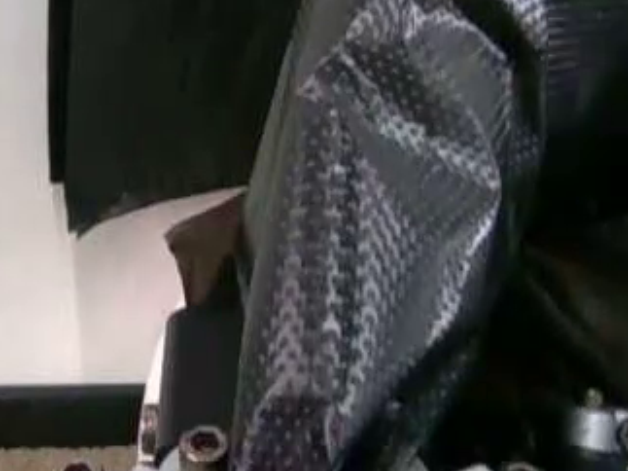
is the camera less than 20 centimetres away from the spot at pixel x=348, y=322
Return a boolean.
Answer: true
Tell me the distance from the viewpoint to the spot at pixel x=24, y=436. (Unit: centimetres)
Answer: Approximately 50 centimetres.
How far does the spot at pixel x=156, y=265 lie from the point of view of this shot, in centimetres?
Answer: It's about 49 centimetres away.
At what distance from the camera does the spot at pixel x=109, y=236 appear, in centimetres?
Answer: It's roughly 47 centimetres from the lens.
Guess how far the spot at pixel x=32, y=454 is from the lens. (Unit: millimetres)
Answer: 506 millimetres or so.
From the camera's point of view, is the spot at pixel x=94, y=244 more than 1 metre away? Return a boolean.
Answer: false
